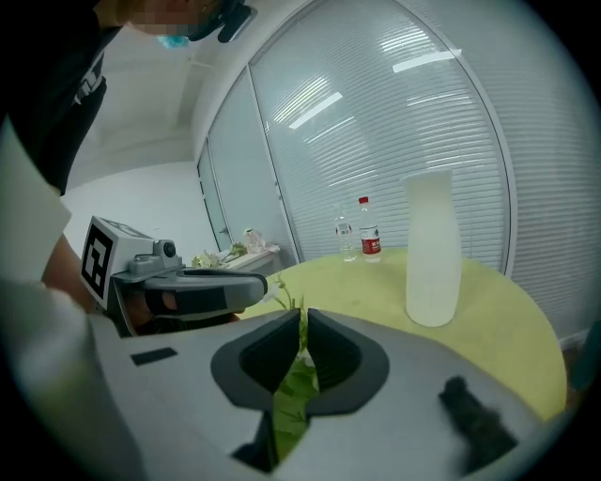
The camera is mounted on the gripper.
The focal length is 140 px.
range to point [369, 122] = 0.5 metres
range to point [178, 162] = 1.9 metres
range to point [223, 150] = 1.3 metres
range to point [225, 162] = 1.3 metres
range to point [195, 187] = 2.1 metres
range to point [232, 233] = 1.6 metres
